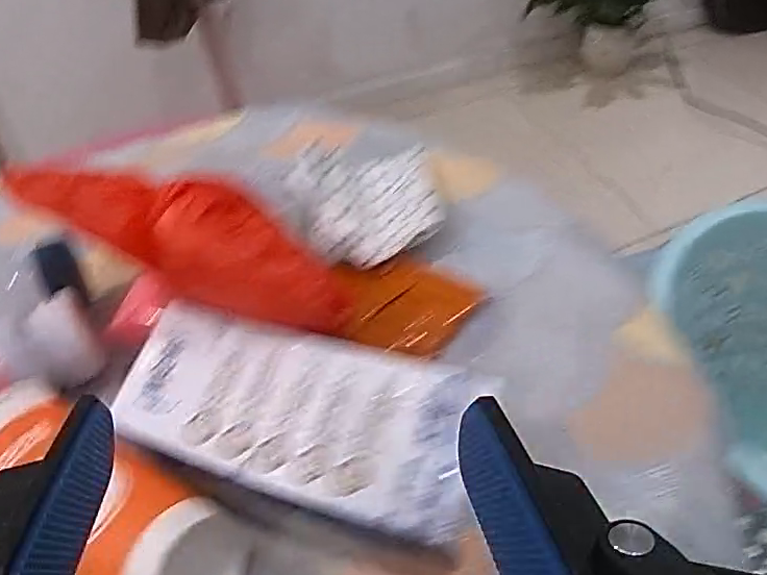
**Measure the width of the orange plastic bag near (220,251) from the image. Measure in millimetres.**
40 mm

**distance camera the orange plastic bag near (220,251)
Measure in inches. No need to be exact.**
8 in

